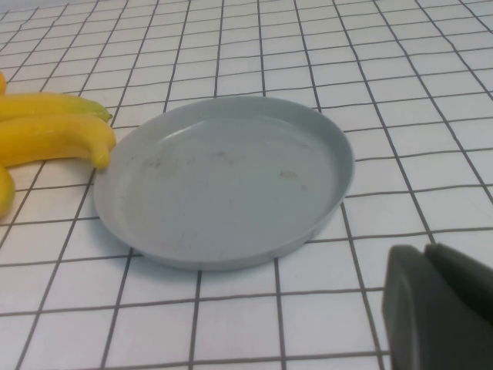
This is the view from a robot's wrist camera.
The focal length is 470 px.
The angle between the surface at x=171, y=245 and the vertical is 88°.
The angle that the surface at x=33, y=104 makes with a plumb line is 73°.
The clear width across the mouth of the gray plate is 18.3 cm.
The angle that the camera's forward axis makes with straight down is 50°.
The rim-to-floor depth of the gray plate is 1.5 cm.
